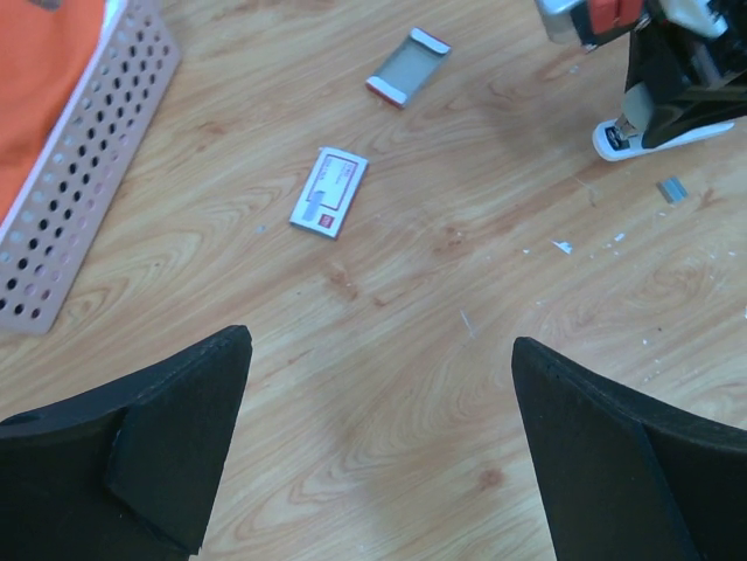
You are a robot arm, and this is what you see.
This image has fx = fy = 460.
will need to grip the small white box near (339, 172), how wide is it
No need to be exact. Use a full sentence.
The true width of the small white box near (339, 172) is 40 mm.

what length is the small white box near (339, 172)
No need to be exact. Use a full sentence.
From one end to the other, the small white box near (339, 172) is roughly 68 mm.

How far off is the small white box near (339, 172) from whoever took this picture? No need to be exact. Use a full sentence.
The small white box near (339, 172) appears at a camera distance of 354 mm.

